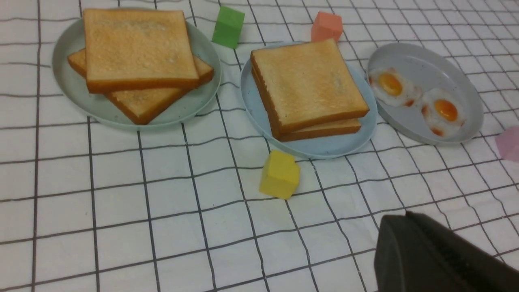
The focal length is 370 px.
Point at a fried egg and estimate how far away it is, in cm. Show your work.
Position in the image: (395, 90)
Edge pixels: (369, 72), (416, 105)
Span in the image = sqrt((416 - 369)^2 + (105 - 72)^2) = 57 px
Physical span: about 8.3 cm
Depth = focal length * physical span / span in the image = 370 * 8.3 / 57 = 53.9 cm
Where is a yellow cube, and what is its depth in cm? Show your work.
Position in the image: (280, 173)
Edge pixels: (275, 196), (287, 153)
Span in the image = sqrt((287 - 275)^2 + (196 - 153)^2) = 45 px
Physical span: about 4.8 cm
Depth = focal length * physical span / span in the image = 370 * 4.8 / 45 = 39.5 cm
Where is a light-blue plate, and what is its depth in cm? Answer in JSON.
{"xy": [330, 147], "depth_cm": 45.7}
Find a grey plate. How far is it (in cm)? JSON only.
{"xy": [427, 69], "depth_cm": 59.1}
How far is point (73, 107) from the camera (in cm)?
39.7
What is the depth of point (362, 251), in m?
0.393
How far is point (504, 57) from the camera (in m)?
0.677
